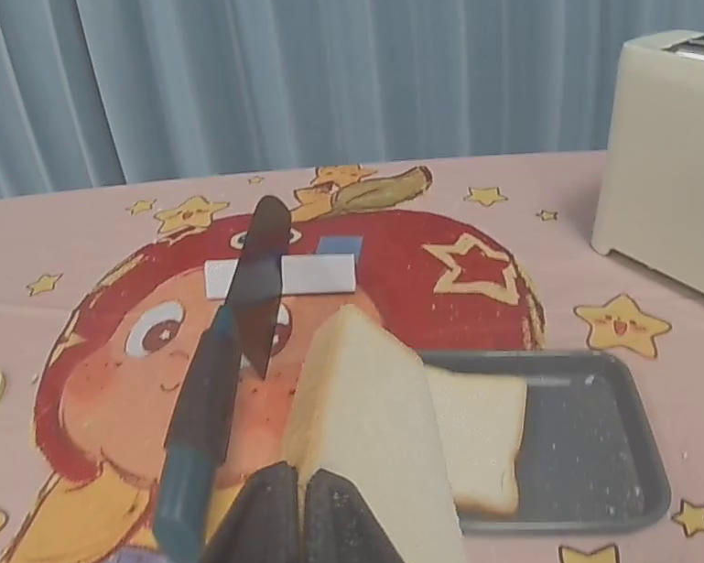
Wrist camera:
Given the dark tray at (601, 450) and the spot at pixel (684, 557), return the one closer to the camera.
a. the spot at pixel (684, 557) b. the dark tray at (601, 450)
a. the spot at pixel (684, 557)
Which one is closer up, the spot at pixel (325, 159) or the spot at pixel (542, 408)?
a. the spot at pixel (325, 159) b. the spot at pixel (542, 408)
b. the spot at pixel (542, 408)
Which object, the spot at pixel (561, 253) or the spot at pixel (698, 124), has more distance to the camera?
a. the spot at pixel (561, 253) b. the spot at pixel (698, 124)
a. the spot at pixel (561, 253)
distance camera the spot at pixel (505, 409)
a. 9.4 in b. 17.8 in
a. 9.4 in
